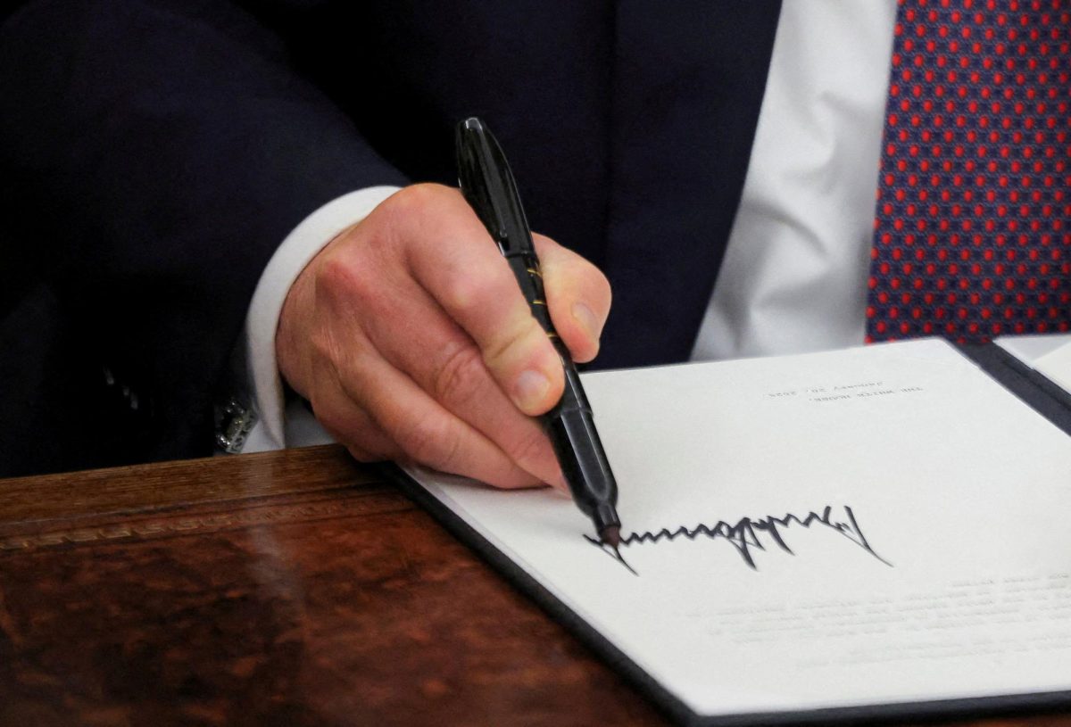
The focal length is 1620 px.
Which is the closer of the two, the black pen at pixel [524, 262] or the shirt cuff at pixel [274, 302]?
The nearer one is the black pen.
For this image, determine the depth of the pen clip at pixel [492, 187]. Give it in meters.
Close to 0.491 meters.
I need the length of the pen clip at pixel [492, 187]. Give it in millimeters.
Around 44 millimeters, longest side.
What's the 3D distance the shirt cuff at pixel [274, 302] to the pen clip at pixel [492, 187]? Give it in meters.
0.125 meters or so.
